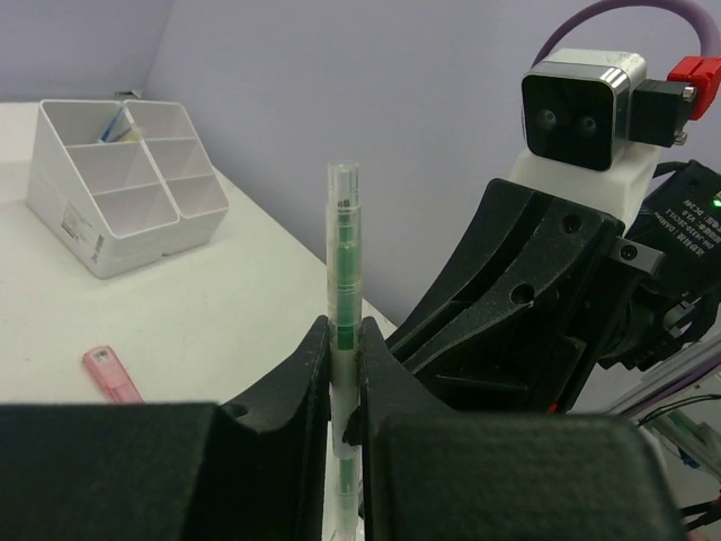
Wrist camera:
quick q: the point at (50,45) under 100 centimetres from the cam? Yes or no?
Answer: yes
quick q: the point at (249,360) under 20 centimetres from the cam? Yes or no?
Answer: no
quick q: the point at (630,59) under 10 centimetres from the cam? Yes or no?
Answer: no
